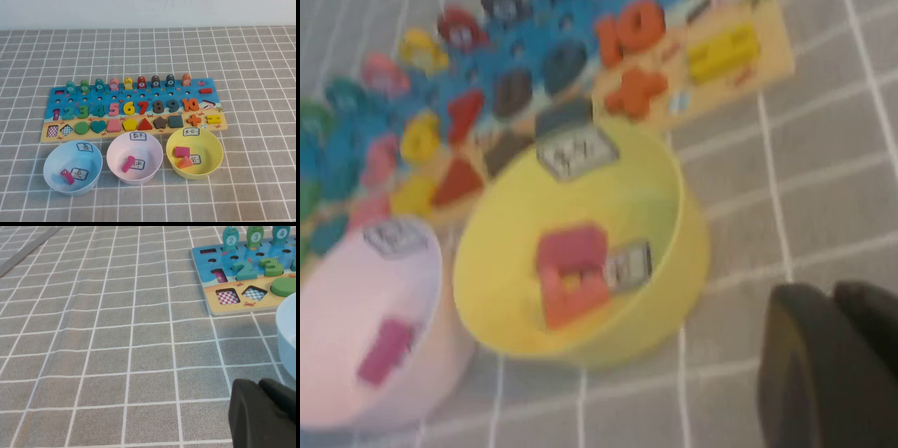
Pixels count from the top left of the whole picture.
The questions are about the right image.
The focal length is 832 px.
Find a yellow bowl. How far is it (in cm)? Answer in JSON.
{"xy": [668, 258], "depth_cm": 31.1}
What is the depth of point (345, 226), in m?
0.557
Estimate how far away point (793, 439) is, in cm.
10.3
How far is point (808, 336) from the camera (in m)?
0.097
